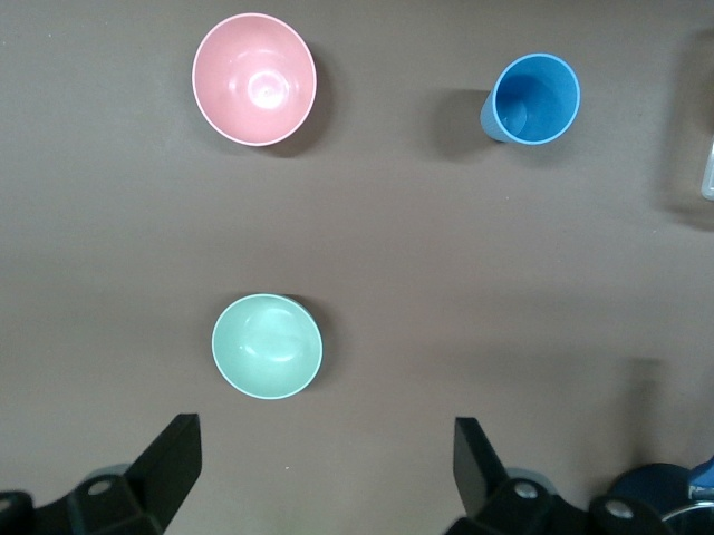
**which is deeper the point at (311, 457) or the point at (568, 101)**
the point at (311, 457)

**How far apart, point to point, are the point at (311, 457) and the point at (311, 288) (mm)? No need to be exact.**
246 mm

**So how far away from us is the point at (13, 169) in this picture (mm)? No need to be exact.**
546 mm

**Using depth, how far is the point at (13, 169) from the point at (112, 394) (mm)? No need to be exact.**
321 mm

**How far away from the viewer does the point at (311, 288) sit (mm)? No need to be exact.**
561 mm

